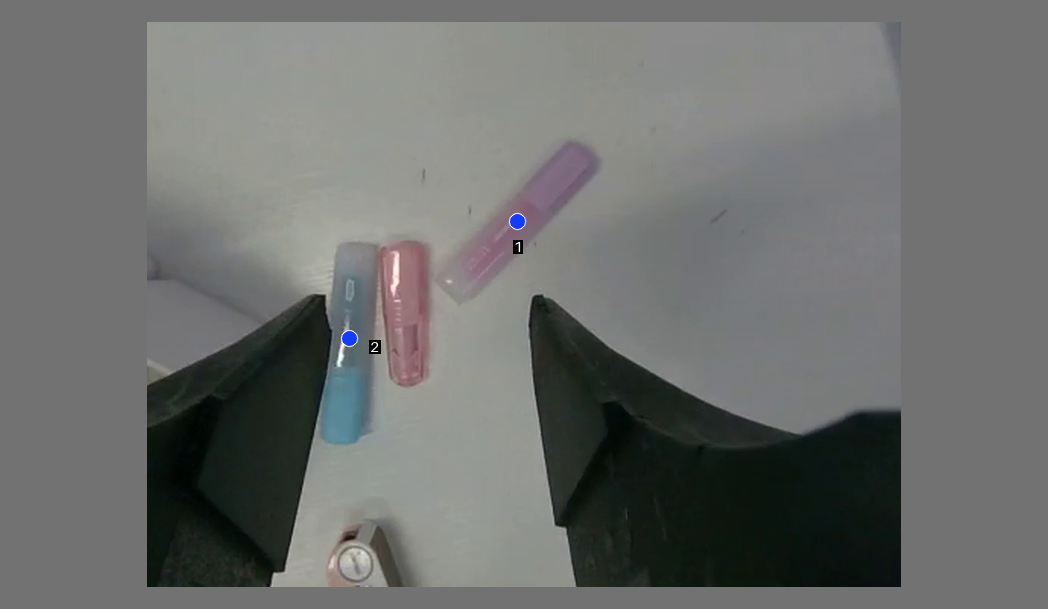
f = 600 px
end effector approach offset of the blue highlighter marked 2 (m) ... 0.098
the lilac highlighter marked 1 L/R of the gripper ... right
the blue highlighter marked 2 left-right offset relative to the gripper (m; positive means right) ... -0.054
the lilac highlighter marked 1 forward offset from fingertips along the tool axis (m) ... 0.156
